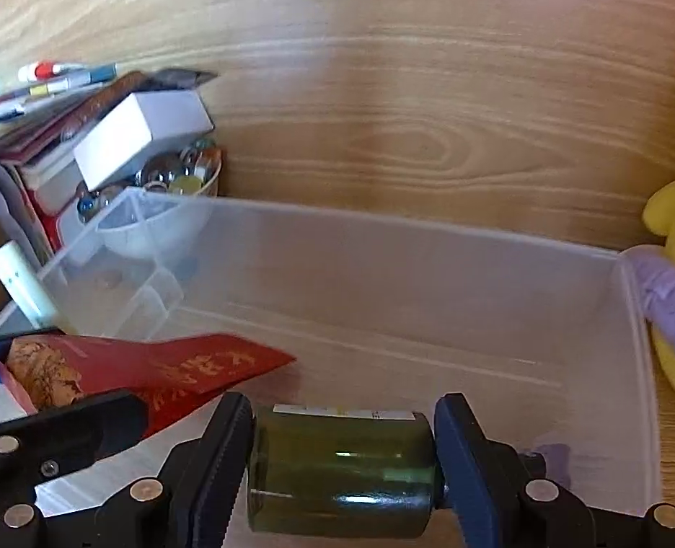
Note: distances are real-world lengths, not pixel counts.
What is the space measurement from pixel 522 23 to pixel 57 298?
286 mm

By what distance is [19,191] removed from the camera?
0.826ft

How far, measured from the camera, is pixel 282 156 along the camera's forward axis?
0.311 meters

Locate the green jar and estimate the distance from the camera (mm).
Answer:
(342, 488), 104 mm

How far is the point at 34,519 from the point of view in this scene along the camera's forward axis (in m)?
0.060

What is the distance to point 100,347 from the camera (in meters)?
0.144

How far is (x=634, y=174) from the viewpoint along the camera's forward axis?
0.763ft

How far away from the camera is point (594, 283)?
0.552 ft

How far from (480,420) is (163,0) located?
32.9cm

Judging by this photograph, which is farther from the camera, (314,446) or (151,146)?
(151,146)

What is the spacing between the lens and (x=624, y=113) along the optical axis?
0.213 metres

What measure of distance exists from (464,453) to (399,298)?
0.417 feet

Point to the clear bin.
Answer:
(421, 279)

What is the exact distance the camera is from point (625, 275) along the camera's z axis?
0.495 ft

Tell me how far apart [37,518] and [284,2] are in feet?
0.917

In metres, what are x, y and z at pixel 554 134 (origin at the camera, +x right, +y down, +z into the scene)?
(0.132, -0.086, 0.240)

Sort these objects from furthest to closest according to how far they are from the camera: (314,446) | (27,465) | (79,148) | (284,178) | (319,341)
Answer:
(284,178)
(79,148)
(319,341)
(314,446)
(27,465)

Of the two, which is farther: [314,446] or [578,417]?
[578,417]

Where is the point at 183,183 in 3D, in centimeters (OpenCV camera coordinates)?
(-9.9, -5.9, 27.1)
